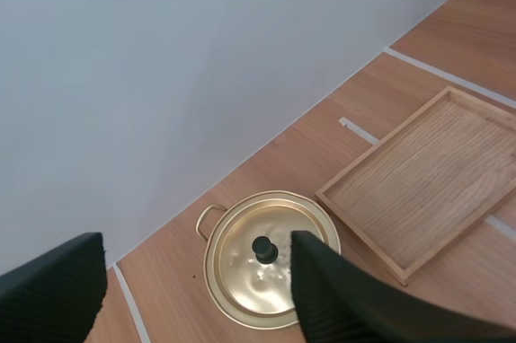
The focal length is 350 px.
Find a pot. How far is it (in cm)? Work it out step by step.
Pixel: (247, 256)
Opposite edges: (255, 194), (288, 325)
Apparent size = √((288 - 255)² + (325 - 194)²) = 135 px
Physical size ≈ 16.7 cm
Depth = focal length · physical size / apparent size = 350 · 16.7 / 135 = 43.3 cm
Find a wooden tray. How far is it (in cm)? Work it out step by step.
Pixel: (424, 184)
Opposite edges: (393, 131), (474, 224)
Apparent size = √((474 - 393)² + (224 - 131)²) = 123 px
Physical size ≈ 16.1 cm
Depth = focal length · physical size / apparent size = 350 · 16.1 / 123 = 45.8 cm
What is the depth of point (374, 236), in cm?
44.7
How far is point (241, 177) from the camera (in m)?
0.593
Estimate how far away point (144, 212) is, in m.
0.557
